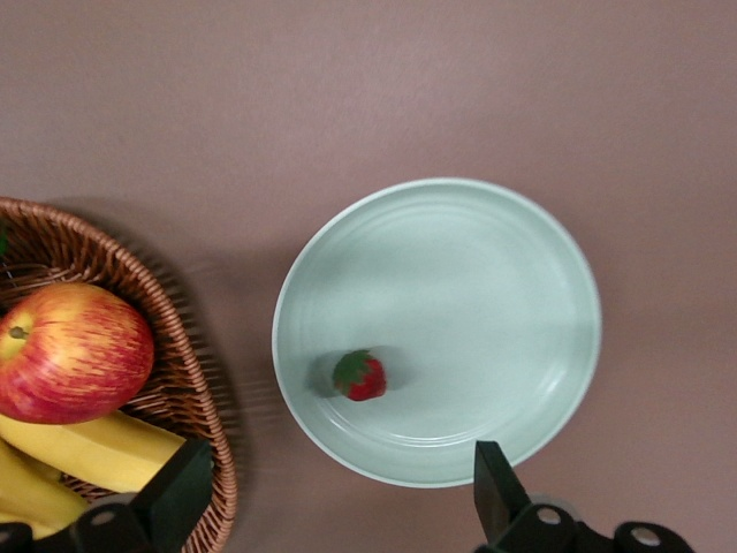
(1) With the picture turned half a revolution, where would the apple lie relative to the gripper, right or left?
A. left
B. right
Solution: B
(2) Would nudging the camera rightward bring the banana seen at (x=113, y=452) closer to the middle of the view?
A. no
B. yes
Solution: A
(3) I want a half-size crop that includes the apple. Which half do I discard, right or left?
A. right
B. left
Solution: A
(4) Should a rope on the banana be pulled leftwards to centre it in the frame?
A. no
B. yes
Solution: A
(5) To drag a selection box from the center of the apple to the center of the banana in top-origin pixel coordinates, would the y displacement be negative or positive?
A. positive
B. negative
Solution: A
